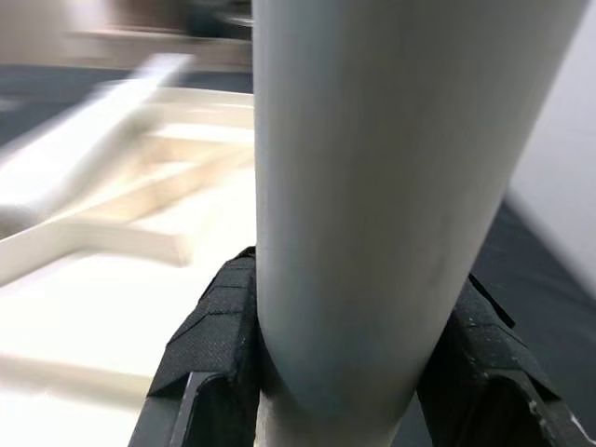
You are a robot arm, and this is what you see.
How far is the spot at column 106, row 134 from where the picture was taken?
Around 0.381 m.
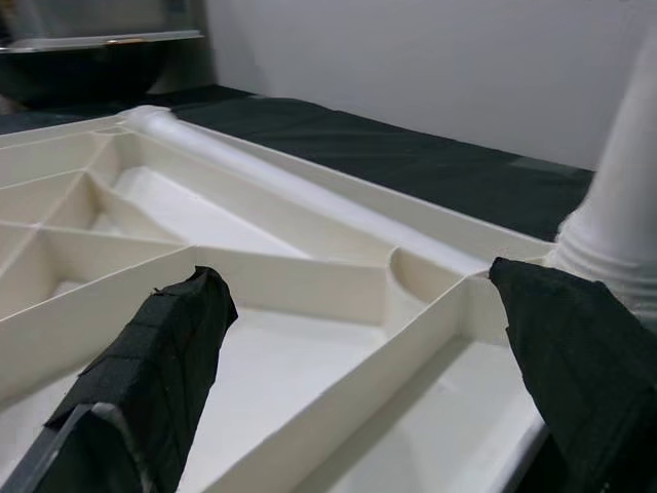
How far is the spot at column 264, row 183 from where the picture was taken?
Around 0.308 m.
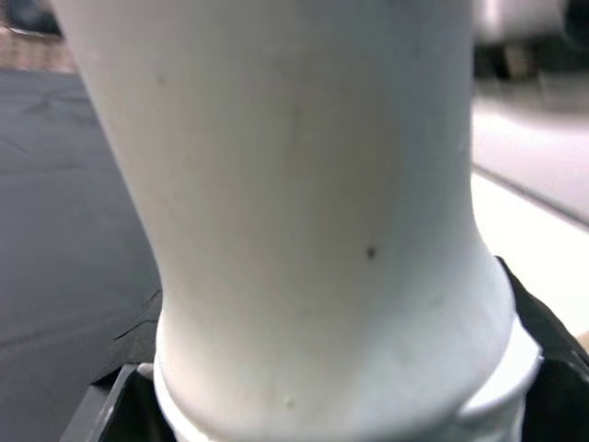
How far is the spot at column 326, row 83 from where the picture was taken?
Around 0.044 m.
